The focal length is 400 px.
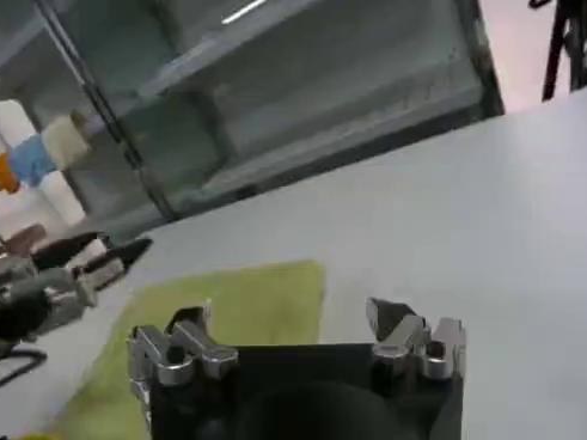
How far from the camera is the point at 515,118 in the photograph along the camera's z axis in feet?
1.668

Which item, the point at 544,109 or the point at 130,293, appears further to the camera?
the point at 130,293

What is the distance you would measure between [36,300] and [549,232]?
15.02 inches

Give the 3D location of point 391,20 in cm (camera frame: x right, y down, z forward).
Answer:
(29.8, -60.6, 122.1)

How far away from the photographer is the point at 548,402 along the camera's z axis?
0.196m

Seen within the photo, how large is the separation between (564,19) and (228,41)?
0.827m

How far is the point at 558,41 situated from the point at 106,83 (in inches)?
48.49

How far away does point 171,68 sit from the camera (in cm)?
114.7

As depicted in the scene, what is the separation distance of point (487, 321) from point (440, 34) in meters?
1.175

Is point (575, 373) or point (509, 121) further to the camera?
point (509, 121)

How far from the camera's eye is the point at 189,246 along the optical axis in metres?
0.670

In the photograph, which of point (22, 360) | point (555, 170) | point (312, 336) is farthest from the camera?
point (22, 360)

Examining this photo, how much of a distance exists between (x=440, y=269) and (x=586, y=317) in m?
0.107

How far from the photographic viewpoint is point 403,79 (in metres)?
1.292

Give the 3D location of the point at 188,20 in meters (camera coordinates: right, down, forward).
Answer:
(-0.383, -0.722, 1.435)

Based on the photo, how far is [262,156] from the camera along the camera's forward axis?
1.331 metres

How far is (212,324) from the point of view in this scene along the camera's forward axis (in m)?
0.407

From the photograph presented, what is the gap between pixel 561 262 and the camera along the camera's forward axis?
0.887ft

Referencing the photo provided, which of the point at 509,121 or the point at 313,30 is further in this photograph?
the point at 313,30

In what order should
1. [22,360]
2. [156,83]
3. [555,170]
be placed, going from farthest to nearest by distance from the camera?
[156,83], [22,360], [555,170]

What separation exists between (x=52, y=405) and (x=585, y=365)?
0.477 meters

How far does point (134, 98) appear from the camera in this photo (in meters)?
1.217

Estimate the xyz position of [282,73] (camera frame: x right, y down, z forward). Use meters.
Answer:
(-0.039, -0.514, 1.400)
